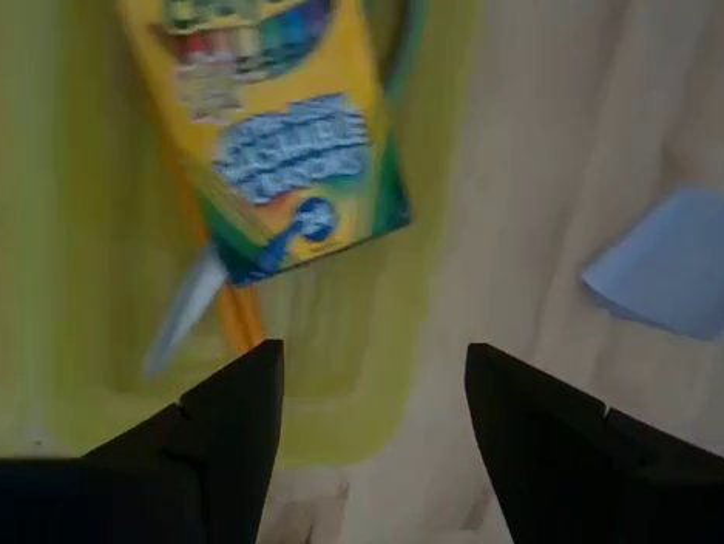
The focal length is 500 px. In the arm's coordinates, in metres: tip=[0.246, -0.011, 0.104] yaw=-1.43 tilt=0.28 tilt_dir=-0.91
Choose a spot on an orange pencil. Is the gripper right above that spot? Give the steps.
Orange pencil: pixel (238, 306)
Going straight down, the gripper lands at: (299, 273)
Gap right in the image: about -0.027 m
Gap up in the image: about -0.012 m
Image right, in the arm's axes = (cos(yaw), sin(yaw)) = (cos(-1.43), sin(-1.43)) = (0.140, -0.990)
Image up, in the arm's axes = (-sin(yaw), cos(yaw)) = (0.990, 0.140)
Move = gap right * image right + gap up * image up = -0.027 * (0.140, -0.990) + (-0.012) * (0.990, 0.140) = (-0.016, 0.025) m
New position = tip + move = (0.246, -0.011) + (-0.016, 0.025) = (0.230, 0.014) m
Distance to move = sqrt((-0.016)^2 + 0.025^2) = 0.030 m
Lined up (within 0.02 m)? 0.030 >= 0.02, so no
